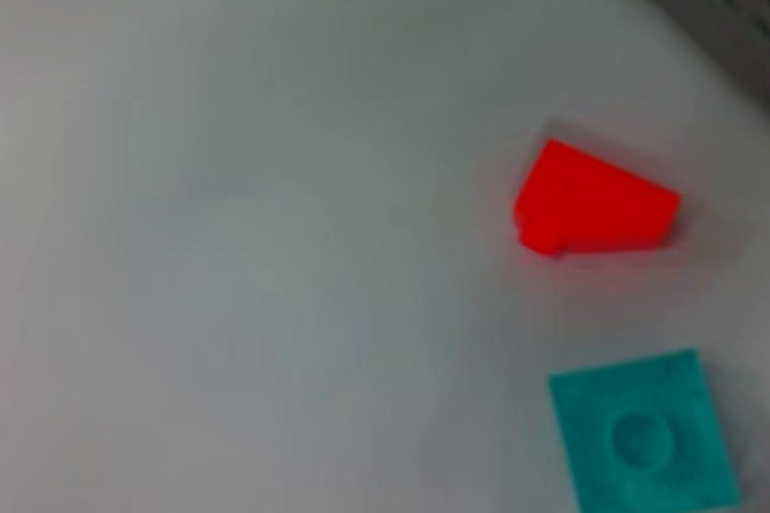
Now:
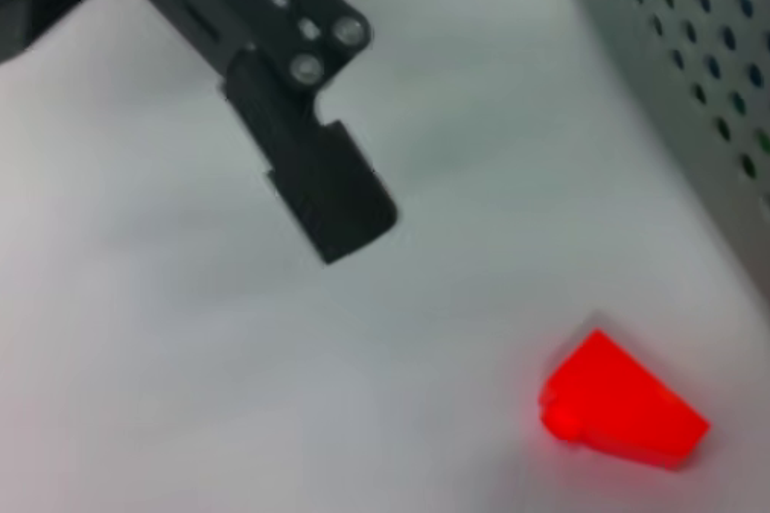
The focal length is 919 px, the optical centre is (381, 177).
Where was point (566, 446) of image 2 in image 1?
[548, 259]
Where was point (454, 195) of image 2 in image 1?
[382, 48]
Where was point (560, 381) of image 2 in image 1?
[526, 199]
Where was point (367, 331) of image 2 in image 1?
[334, 206]
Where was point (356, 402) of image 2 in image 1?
[343, 276]
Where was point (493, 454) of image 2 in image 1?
[484, 285]
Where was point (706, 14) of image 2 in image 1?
out of view
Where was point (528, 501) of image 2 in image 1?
[527, 318]
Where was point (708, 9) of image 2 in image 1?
out of view
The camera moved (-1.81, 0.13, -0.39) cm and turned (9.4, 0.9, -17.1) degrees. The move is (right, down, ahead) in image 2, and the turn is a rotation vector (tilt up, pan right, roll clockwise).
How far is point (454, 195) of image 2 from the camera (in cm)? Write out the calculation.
In image 1: (382, 48)
Lens distortion: small
With the camera's turn undone = (382, 48) rotated by (-9.4, -0.9, 17.1) degrees = (383, 201)
Disparity in x = 383 - 454 = -71 px
Pixels from centre = 383 - 381 = 2 px
Depth = (focal length * move right - pixels from centre * move ahead) / disparity = (919 * (-1.81) - 2 * (-0.39)) / (-71) = (-1663.39 - (-0.78)) / (-71) = -1662.61 / (-71) = 23.4 cm
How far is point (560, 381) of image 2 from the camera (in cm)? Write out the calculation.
In image 1: (526, 199)
Lens distortion: small
With the camera's turn undone = (526, 199) rotated by (-9.4, -0.9, 17.1) degrees = (479, 390)
Disparity in x = 479 - 560 = -81 px
Pixels from centre = 479 - 381 = 98 px
Depth = (focal length * move right - pixels from centre * move ahead) / disparity = (919 * (-1.81) - 98 * (-0.39)) / (-81) = (-1663.39 - (-38.22)) / (-81) = -1625.17 / (-81) = 20.1 cm
